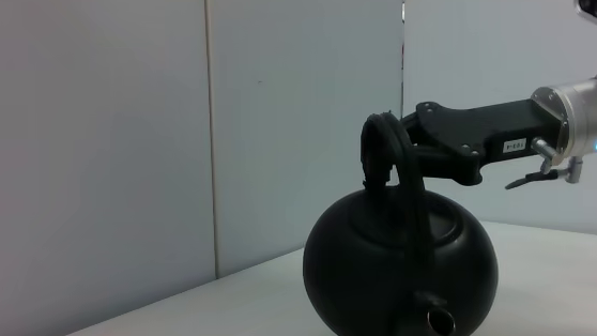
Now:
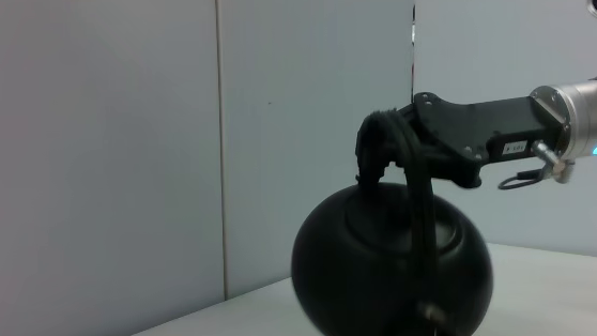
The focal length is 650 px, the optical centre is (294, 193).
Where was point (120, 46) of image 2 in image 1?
[107, 24]
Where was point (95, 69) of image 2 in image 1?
[82, 47]
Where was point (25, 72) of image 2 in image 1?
[11, 50]
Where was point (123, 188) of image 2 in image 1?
[112, 168]
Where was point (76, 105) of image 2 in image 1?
[63, 84]
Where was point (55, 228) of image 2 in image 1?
[44, 208]
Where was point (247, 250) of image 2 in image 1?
[238, 230]
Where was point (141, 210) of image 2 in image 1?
[131, 189]
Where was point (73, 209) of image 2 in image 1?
[62, 188]
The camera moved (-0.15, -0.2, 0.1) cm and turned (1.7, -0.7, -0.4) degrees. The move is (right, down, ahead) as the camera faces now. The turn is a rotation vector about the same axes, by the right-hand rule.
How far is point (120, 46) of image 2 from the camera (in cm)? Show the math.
Same point in image 1: (107, 24)
Lens distortion: small
Without the rotation = (107, 24) rotated by (-1.7, 0.7, 0.4) degrees = (118, 44)
Shift in x = 118 - 120 = -2 px, too small to triangulate
Estimated depth ~ 57.5 cm
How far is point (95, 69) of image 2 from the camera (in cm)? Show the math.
Same point in image 1: (82, 47)
Lens distortion: small
Without the rotation = (82, 47) rotated by (-1.7, 0.7, 0.4) degrees = (93, 66)
Shift in y = 66 - 69 = -3 px, too small to triangulate
Estimated depth ~ 55.8 cm
